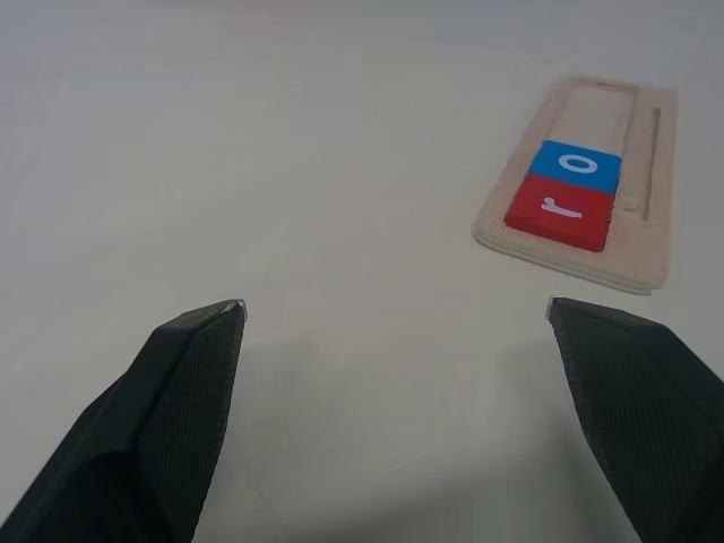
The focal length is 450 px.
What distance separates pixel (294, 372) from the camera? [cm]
Looks like 12.0 cm.

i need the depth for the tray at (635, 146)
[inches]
Roughly 8.0 in from the viewpoint.

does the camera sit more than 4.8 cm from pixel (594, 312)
yes

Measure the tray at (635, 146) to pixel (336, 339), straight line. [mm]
I'd say 171 mm.

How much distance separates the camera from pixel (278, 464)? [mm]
The depth is 104 mm.

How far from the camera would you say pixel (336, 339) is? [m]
Maybe 0.128 m.

